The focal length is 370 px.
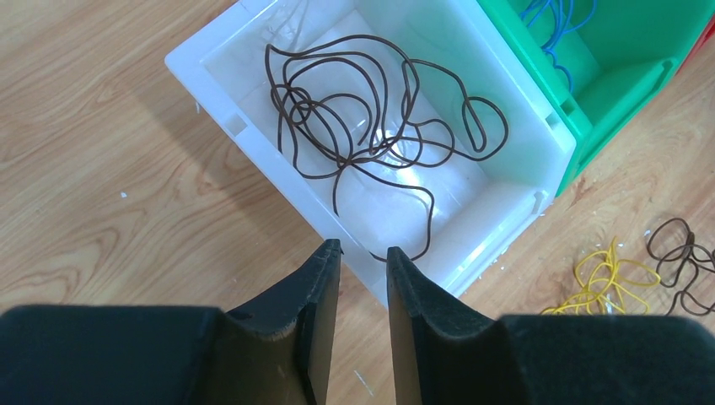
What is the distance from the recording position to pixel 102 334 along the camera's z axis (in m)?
0.03

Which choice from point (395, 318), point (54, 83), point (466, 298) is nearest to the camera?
point (395, 318)

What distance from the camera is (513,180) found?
225mm

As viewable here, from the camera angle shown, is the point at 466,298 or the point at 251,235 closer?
the point at 251,235

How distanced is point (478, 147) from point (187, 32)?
18.5 centimetres

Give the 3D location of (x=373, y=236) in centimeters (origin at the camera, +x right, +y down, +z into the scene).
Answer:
(0.6, 1.9, 23.2)

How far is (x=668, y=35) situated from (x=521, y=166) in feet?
0.40

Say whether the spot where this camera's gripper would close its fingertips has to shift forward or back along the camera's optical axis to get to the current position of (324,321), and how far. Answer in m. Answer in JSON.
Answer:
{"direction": "back", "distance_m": 0.052}

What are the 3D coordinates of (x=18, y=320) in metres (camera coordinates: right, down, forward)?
(-0.033, 0.011, 0.035)

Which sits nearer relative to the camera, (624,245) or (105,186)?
(105,186)

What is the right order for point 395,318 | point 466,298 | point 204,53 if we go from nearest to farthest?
point 395,318 → point 204,53 → point 466,298

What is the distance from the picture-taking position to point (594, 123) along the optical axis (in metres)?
0.22

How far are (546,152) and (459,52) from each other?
66 millimetres

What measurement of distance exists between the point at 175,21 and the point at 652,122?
13.46 inches

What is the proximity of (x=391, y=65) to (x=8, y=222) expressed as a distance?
0.23 meters

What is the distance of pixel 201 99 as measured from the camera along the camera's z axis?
138mm

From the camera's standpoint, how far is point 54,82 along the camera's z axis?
193 mm

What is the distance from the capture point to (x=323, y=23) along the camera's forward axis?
215mm

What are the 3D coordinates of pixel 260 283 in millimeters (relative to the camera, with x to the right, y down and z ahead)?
(-63, 47, 221)

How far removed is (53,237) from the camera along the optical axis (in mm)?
196

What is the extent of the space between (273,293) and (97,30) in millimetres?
200

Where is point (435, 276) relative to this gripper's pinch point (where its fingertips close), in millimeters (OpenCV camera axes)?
(41, 20, 54)

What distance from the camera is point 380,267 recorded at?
0.510 feet

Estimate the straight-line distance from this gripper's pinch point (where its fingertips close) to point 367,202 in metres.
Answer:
0.08

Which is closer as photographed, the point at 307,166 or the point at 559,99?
the point at 559,99

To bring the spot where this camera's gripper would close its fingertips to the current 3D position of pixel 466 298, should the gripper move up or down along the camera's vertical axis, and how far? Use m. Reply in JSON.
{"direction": "down", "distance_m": 0.045}

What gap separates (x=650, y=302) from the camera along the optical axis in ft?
0.94
